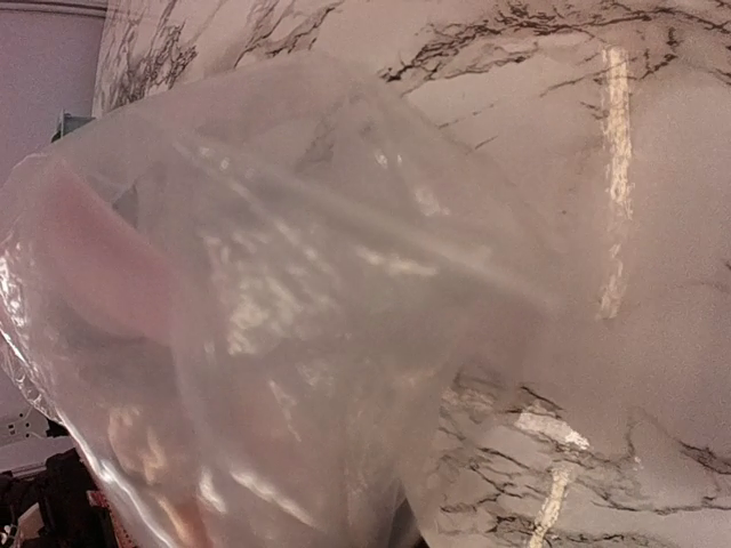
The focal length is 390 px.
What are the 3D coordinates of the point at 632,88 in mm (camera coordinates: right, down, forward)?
(73, -48, 79)

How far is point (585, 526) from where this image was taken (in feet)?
0.314

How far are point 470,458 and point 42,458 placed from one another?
98.8 centimetres

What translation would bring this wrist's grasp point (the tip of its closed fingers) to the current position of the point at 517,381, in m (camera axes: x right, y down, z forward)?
(0.049, -0.017, 0.019)

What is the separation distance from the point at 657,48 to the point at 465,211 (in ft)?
0.255

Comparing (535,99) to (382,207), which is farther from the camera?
(382,207)

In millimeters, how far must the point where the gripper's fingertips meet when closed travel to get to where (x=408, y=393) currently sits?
46

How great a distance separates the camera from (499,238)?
11.3 centimetres

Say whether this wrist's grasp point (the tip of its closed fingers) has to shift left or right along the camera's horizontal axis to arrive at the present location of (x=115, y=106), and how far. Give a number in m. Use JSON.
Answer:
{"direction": "left", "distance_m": 0.332}

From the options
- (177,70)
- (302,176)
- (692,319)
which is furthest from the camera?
(177,70)

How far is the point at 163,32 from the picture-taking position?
0.988 ft

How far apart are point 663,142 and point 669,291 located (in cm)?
3.9

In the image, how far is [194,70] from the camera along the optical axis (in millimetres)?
248

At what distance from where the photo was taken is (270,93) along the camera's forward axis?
170mm

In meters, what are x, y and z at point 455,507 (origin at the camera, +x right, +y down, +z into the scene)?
(0.039, 0.093, 0.132)

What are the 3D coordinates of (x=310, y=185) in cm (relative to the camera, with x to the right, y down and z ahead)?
(-1.8, -3.3, 15.0)

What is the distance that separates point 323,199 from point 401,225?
0.033 m

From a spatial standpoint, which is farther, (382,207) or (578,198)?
(382,207)

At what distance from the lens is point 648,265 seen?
8.3cm

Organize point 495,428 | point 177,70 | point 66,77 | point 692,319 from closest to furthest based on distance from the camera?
point 692,319, point 495,428, point 177,70, point 66,77

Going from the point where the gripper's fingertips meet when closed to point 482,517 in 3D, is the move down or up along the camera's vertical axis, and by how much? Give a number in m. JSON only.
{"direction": "down", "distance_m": 0.041}

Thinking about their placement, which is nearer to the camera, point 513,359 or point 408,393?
point 513,359

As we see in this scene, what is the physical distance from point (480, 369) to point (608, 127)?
0.274 feet

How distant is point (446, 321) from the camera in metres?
0.127

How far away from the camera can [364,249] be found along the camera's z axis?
0.455ft

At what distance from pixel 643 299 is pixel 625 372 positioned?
0.069 ft

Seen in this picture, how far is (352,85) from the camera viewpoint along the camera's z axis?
14.5 cm
